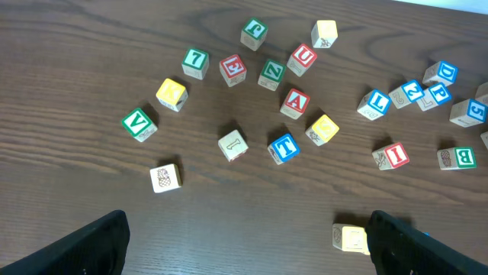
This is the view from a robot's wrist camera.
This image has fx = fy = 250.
(1) How far ahead of the fingertips, along the gripper's axis, is the yellow block seen at (171,90)? Report lengths in centimeters. Round it.
Solution: 26 cm
(2) How far ahead of your fingertips is the red-edged block seen at (397,156), counting only the way the gripper faces? Report lengths in centimeters. Round it.
Solution: 23 cm
(3) Left or right: which way must the jaws travel to line up with the yellow block seen at (171,90)?
Solution: Left
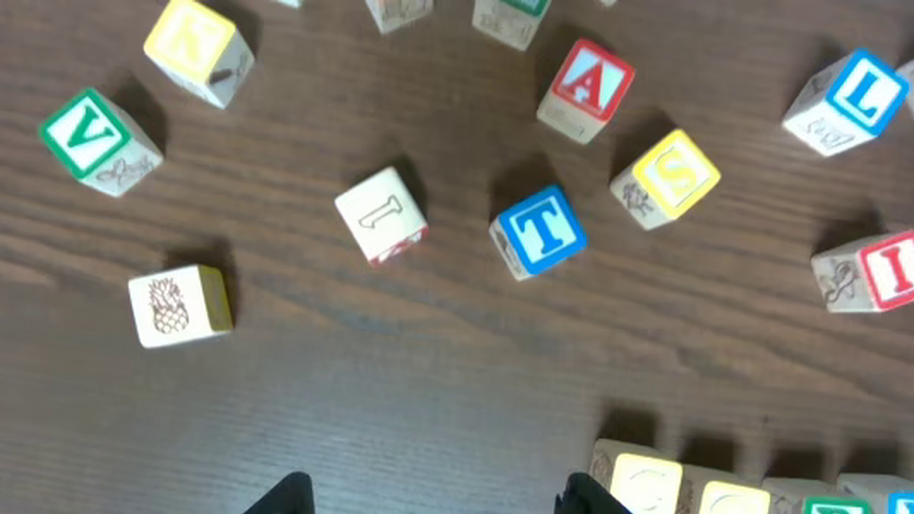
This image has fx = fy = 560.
(4) How far ahead of the fingertips, along the gripper's axis, is the pineapple picture cube seen at (179,297)? Report lengths in centimeters. Round it.
Solution: 14 cm
(5) How far ahead of your fingertips is the yellow block seen at (678,177), counting only the way the gripper faces? Report lengths in centimeters. Round it.
Solution: 17 cm
(6) Left or right: which way must the jaws travel to line up with the yellow block seen at (678,177)?
Solution: Right
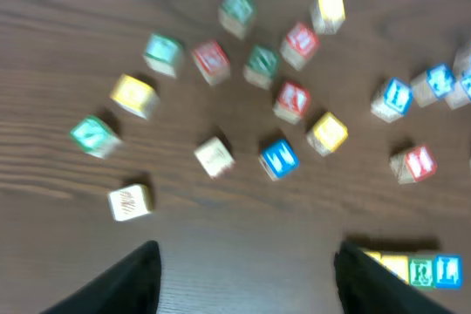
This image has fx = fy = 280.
(7) How far ahead of the fingertips, along the gripper's axis, is the red-edged block seen at (419,160)? Report lengths in centimeters. Round it.
Solution: 21 cm
(8) How far ahead of your fingertips is the yellow block seen at (330,130), counting only the way the gripper faces? Report lengths in centimeters. Round it.
Solution: 23 cm
(9) Left or right: which way must the jaws travel to line up with the yellow block seen at (330,130)?
Solution: Right
